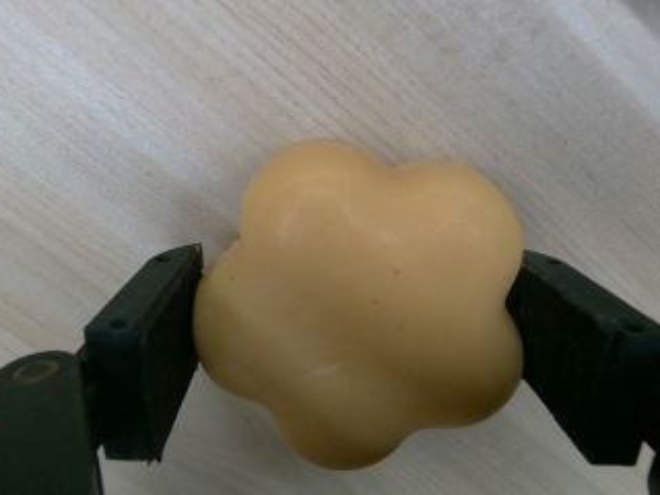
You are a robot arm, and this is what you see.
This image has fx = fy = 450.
In this image, the depth of the point at x=73, y=56 is roughly 9.6 centimeters.
Between the point at x=120, y=56 and the point at x=326, y=153, the one closer to the camera is the point at x=326, y=153.
The point at x=190, y=287 appears at a camera distance of 8.3 centimeters.
The camera sees the point at x=479, y=192 at a depth of 7.4 centimeters.
In camera coordinates, the point at x=378, y=322 has a depth of 7.0 centimeters.
The z-distance from the camera to the point at x=355, y=199 is 7.0 centimeters.
As the crow flies, the point at x=120, y=56 to the point at x=73, y=56 is 1.1 centimeters.
